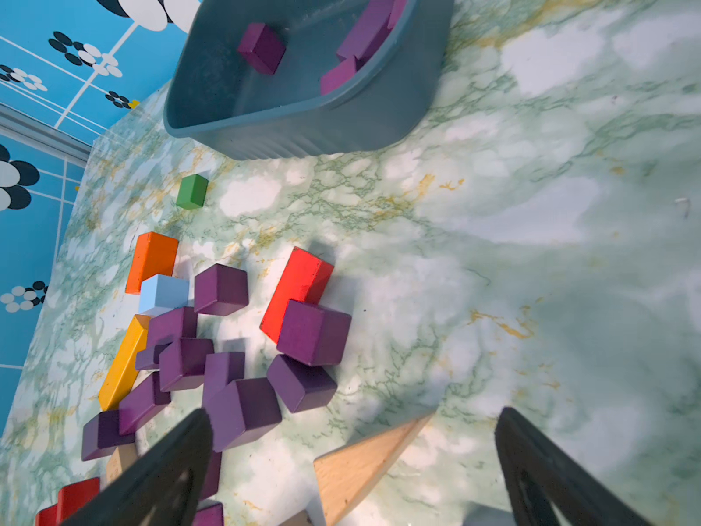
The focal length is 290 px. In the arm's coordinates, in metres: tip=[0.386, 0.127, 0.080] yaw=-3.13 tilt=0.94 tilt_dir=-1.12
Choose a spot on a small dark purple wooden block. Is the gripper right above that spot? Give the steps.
Small dark purple wooden block: at (102, 439)
Going straight down, the gripper lands at: (416, 406)
Error right in the image ~ -0.279 m
Error up in the image ~ -0.038 m
Image right, in the arm's axes = (cos(yaw), sin(yaw)) = (cos(-3.13), sin(-3.13)) = (-1.000, -0.012)
Image up, in the arm's axes = (-sin(yaw), cos(yaw)) = (0.012, -1.000)
Move = error right * image right + error up * image up = -0.279 * (-1.000, -0.012) + (-0.038) * (0.012, -1.000) = (0.279, 0.041) m
Target = tip + move = (0.386, 0.127) + (0.279, 0.041) = (0.665, 0.168) m
Length of the move = sqrt(0.279**2 + 0.041**2) = 0.282 m
Lined up (within 0.02 m)? 0.282 >= 0.02, so no
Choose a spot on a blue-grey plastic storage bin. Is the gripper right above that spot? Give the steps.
Blue-grey plastic storage bin: at (254, 115)
Going straight down, the gripper lands at: (416, 406)
Error right in the image ~ -0.065 m
Error up in the image ~ 0.151 m
Image right, in the arm's axes = (cos(yaw), sin(yaw)) = (cos(-3.13), sin(-3.13)) = (-1.000, -0.012)
Image up, in the arm's axes = (-sin(yaw), cos(yaw)) = (0.012, -1.000)
Move = error right * image right + error up * image up = -0.065 * (-1.000, -0.012) + 0.151 * (0.012, -1.000) = (0.067, -0.150) m
Target = tip + move = (0.386, 0.127) + (0.067, -0.150) = (0.453, -0.023) m
Length of the move = sqrt(0.067**2 + (-0.150)**2) = 0.164 m
Lined up (within 0.02 m)? 0.164 >= 0.02, so no
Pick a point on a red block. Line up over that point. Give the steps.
Red block: at (307, 272)
Going straight down, the gripper lands at: (416, 406)
Error right in the image ~ -0.061 m
Error up in the image ~ 0.072 m
Image right, in the arm's axes = (cos(yaw), sin(yaw)) = (cos(-3.13), sin(-3.13)) = (-1.000, -0.012)
Image up, in the arm's axes = (-sin(yaw), cos(yaw)) = (0.012, -1.000)
Move = error right * image right + error up * image up = -0.061 * (-1.000, -0.012) + 0.072 * (0.012, -1.000) = (0.062, -0.071) m
Target = tip + move = (0.386, 0.127) + (0.062, -0.071) = (0.448, 0.056) m
Length of the move = sqrt(0.062**2 + (-0.071)**2) = 0.094 m
Lined up to begin with (within 0.02 m)? 0.094 >= 0.02, so no
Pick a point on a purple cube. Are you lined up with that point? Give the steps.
Purple cube: at (304, 386)
Going straight down, the gripper lands at: (416, 406)
Error right in the image ~ -0.051 m
Error up in the image ~ 0.008 m
Image right, in the arm's axes = (cos(yaw), sin(yaw)) = (cos(-3.13), sin(-3.13)) = (-1.000, -0.012)
Image up, in the arm's axes = (-sin(yaw), cos(yaw)) = (0.012, -1.000)
Move = error right * image right + error up * image up = -0.051 * (-1.000, -0.012) + 0.008 * (0.012, -1.000) = (0.051, -0.007) m
Target = tip + move = (0.386, 0.127) + (0.051, -0.007) = (0.437, 0.120) m
Length of the move = sqrt(0.051**2 + (-0.007)**2) = 0.051 m
Lined up (within 0.02 m)? 0.051 >= 0.02, so no
